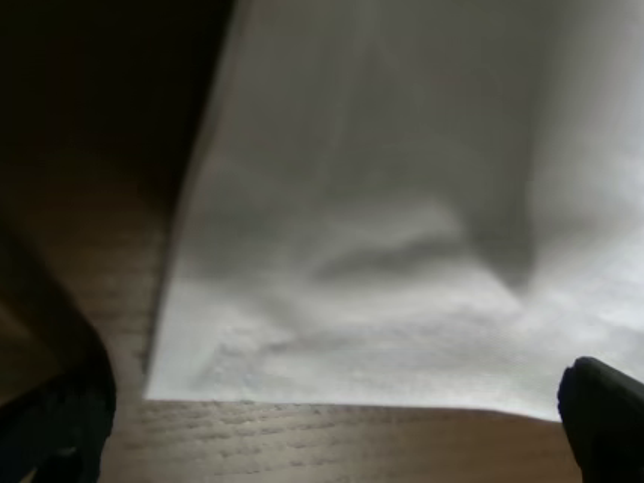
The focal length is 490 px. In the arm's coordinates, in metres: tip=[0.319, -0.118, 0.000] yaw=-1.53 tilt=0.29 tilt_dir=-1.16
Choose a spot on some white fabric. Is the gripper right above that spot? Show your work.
White fabric: pixel (504, 193)
Spot straight below the gripper: (320, 353)
Gap right in the image ≈ 0.039 m
Gap up in the image ≈ 0.032 m
Image right, in the arm's axes = (cos(yaw), sin(yaw)) = (cos(-1.53), sin(-1.53)) = (0.041, -0.999)
Image up, in the arm's axes = (-sin(yaw), cos(yaw)) = (0.999, 0.041)
Move = gap right × image right + gap up × image up = 0.039 × (0.041, -0.999) + 0.032 × (0.999, 0.041) = (0.034, -0.038) m
New position = tip + move = (0.319, -0.118) + (0.034, -0.038) = (0.353, -0.156) m
Distance to move = √(0.034² + (-0.038)²) = 0.051 m
Lined up (within 0.02 m)? 0.051 ≥ 0.02, so no
